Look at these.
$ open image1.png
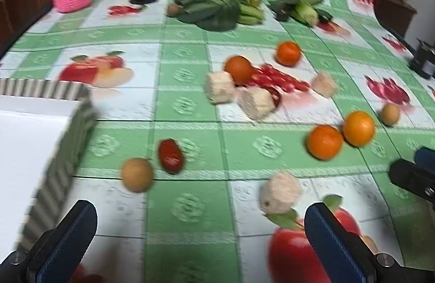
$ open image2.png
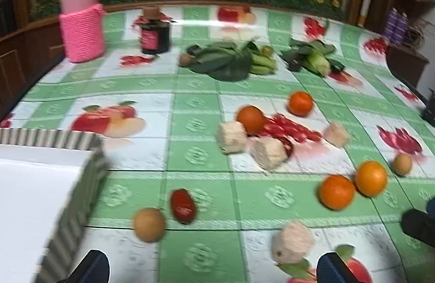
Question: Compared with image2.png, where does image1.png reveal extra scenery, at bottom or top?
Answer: bottom

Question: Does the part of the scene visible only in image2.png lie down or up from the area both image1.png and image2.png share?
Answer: up

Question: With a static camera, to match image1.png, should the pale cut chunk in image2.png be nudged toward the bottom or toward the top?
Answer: toward the top

